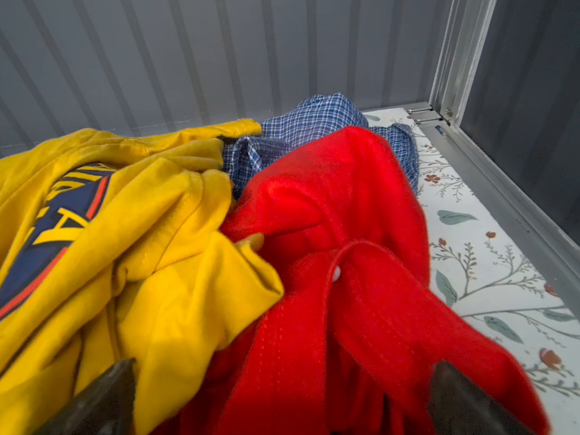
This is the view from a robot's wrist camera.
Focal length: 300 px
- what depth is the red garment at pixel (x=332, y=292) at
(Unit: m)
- That's 0.123m.
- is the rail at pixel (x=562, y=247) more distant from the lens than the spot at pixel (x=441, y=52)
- No
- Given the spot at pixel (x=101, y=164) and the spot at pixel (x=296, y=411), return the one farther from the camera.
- I'd go with the spot at pixel (x=101, y=164).
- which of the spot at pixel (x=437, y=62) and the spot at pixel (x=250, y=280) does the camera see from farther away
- The spot at pixel (x=437, y=62) sits farther back.
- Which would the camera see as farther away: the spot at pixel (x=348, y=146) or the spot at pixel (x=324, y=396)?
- That's the spot at pixel (x=348, y=146).
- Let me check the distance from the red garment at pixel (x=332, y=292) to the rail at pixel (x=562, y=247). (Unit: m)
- I get 0.267m.
